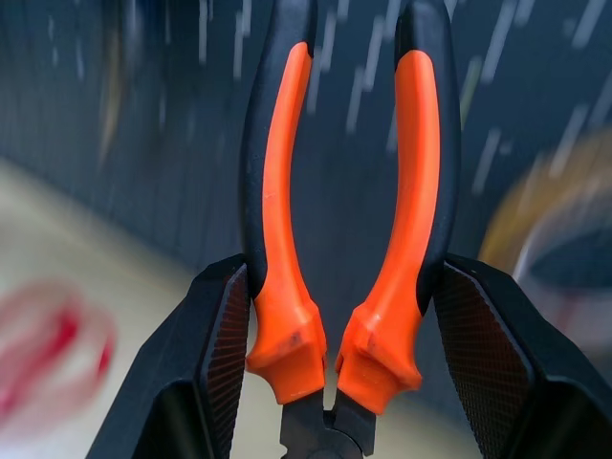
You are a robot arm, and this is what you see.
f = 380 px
The photo places the surface at <324, 426> at a depth of 0.08 m.
The estimated depth of the surface at <427, 120> from the camera is 0.09 m.
Seen from the camera, of the surface at <495, 360> and the surface at <48, 132> the further one is the surface at <48, 132>.
The segment joining the surface at <427, 120> and the surface at <48, 132> has a length of 0.33 m.
Looking through the camera, the surface at <364, 335> is about 0.08 m away.
A string stretched from the surface at <324, 426> to the surface at <364, 335> would measure 0.02 m.
The surface at <393, 338> lies at roughly 0.08 m from the camera.
The z-distance from the camera to the surface at <411, 384> is 0.08 m.
